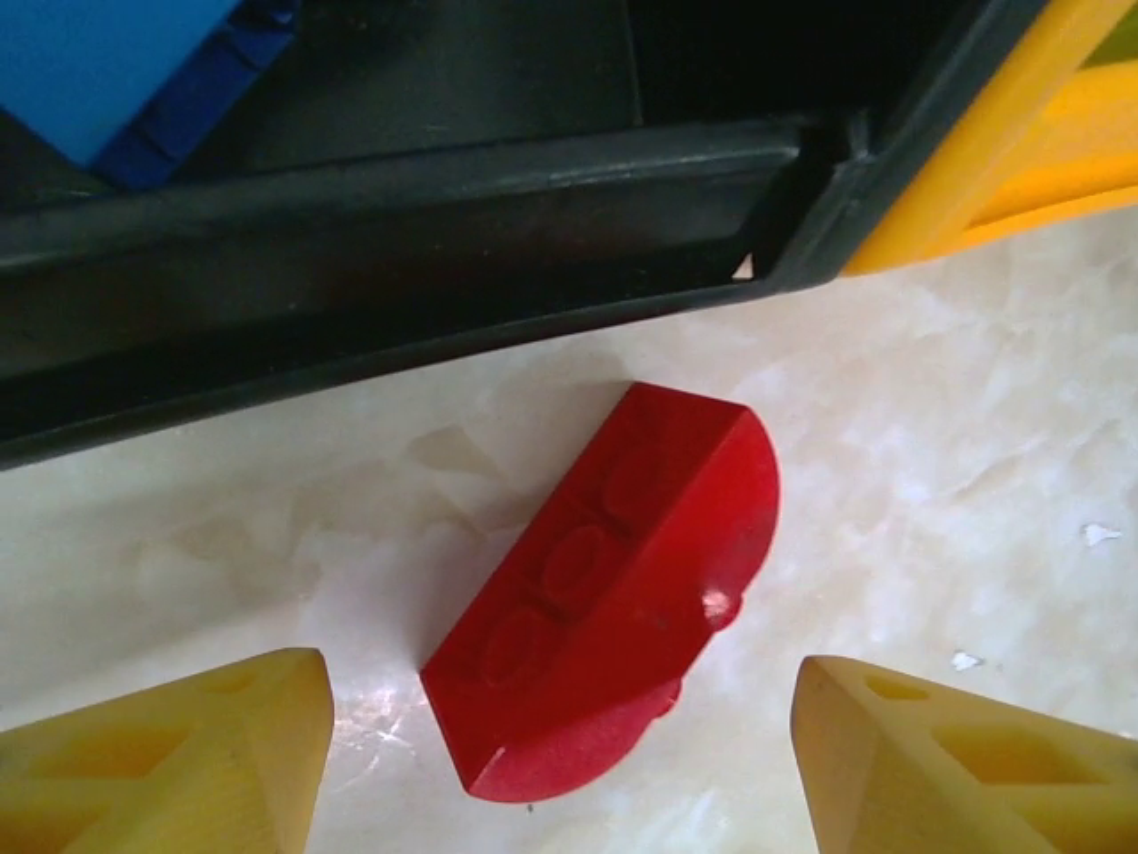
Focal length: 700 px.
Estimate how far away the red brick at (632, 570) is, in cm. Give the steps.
Physical span ~ 6.4 cm
Edge pixels: (469, 793), (751, 409)
Apparent span = sqrt((751 - 469)**2 + (793 - 409)**2) = 476 px
Distance from the camera = focal length * physical span / apparent span = 700 * 6.4 / 476 = 9.4 cm
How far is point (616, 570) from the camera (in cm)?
9.6
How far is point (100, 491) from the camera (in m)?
0.097
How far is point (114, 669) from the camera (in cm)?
10.1
